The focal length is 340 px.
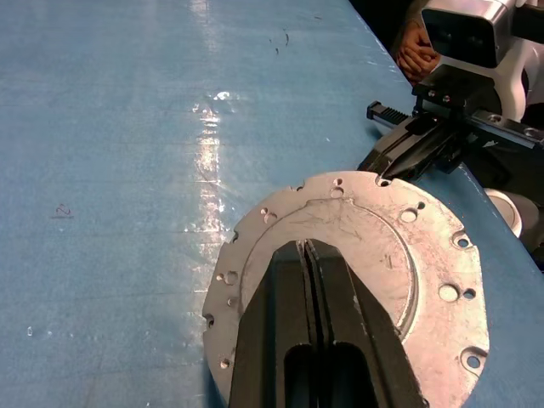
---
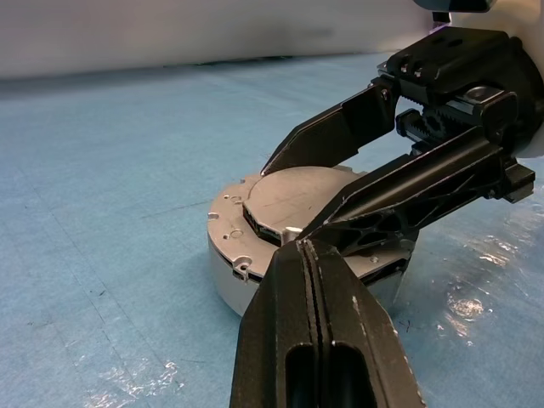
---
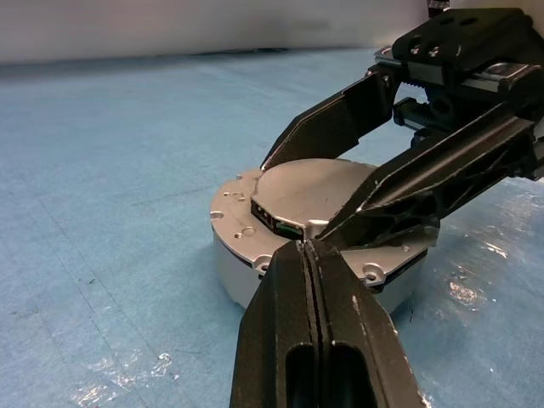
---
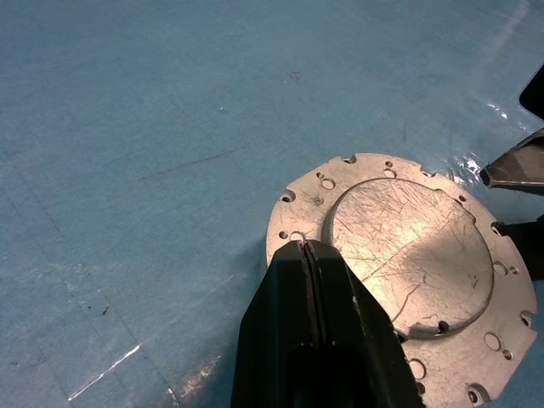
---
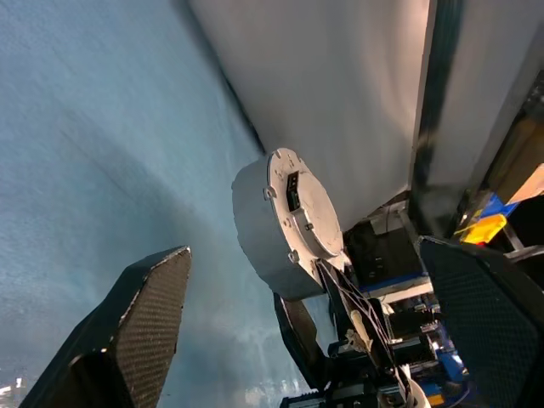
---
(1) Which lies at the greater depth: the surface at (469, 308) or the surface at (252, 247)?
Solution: surface at (252, 247)
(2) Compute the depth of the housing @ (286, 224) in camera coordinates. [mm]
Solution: 157
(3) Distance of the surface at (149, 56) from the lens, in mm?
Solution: 298
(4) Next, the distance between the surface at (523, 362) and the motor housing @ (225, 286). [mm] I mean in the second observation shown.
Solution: 136
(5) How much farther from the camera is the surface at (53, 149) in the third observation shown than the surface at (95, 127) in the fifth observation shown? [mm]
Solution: 46
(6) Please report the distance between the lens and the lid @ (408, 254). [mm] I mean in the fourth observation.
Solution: 107
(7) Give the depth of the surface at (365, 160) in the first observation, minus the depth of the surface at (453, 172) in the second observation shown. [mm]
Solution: 100
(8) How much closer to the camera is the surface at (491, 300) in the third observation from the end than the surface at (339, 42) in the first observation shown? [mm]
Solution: 168
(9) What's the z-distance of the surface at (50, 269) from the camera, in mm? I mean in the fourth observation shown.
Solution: 126
